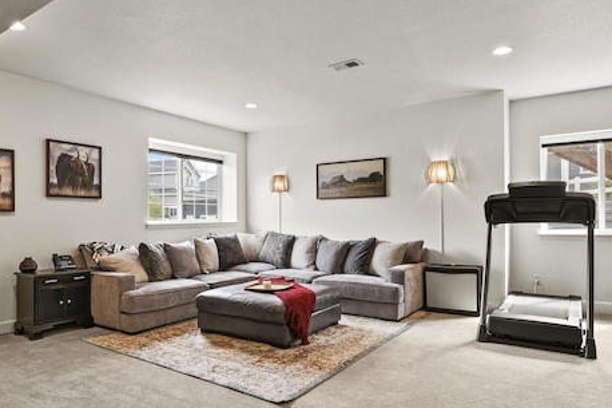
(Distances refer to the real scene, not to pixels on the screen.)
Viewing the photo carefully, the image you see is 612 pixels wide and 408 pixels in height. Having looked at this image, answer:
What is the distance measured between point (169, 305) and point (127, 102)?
9.03ft

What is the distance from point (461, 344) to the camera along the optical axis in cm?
405

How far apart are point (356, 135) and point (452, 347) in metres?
3.53

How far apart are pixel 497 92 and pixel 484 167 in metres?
0.91

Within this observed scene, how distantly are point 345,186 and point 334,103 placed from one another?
130 cm

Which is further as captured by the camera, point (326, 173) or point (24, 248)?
point (326, 173)

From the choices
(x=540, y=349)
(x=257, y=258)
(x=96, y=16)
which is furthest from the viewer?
(x=257, y=258)

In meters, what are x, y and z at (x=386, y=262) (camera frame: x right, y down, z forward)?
(1.01, 0.75, 5.53)

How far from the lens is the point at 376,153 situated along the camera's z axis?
6422 millimetres

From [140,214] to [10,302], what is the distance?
6.25 ft

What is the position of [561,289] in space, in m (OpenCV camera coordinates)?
(3.17, 1.08, 5.61)

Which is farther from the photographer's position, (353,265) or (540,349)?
(353,265)

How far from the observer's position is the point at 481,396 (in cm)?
286

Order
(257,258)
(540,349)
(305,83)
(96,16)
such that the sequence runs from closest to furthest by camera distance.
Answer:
1. (96,16)
2. (540,349)
3. (305,83)
4. (257,258)

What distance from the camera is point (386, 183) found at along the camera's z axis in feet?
20.7

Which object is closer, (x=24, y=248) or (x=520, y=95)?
(x=24, y=248)

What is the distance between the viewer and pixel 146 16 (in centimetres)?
321

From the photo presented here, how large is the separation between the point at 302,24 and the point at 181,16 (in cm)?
94

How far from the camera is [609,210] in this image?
5576 mm

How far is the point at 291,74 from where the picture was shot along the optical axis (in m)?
4.67

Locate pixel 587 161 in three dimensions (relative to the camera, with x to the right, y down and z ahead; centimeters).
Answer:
(349, -52, 571)

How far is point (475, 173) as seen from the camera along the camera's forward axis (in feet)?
18.8

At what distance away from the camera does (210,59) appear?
414 cm
